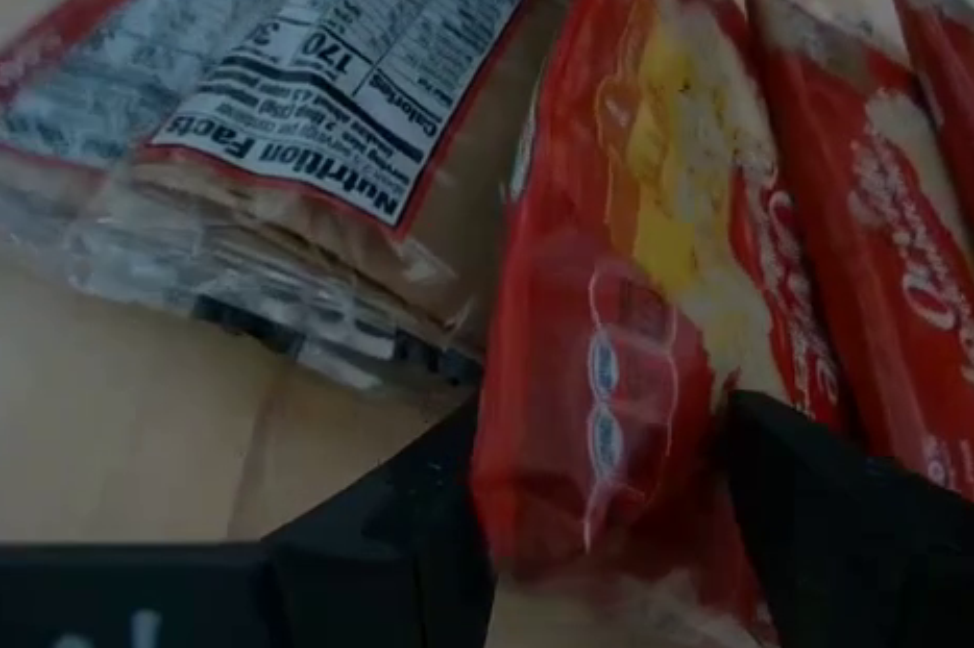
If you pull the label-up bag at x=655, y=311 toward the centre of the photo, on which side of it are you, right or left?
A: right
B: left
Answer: B
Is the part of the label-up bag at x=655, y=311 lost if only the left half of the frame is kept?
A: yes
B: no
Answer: A
